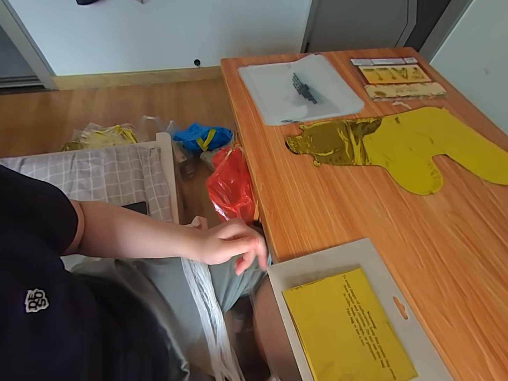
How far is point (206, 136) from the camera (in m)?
1.21
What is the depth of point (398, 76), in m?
0.59
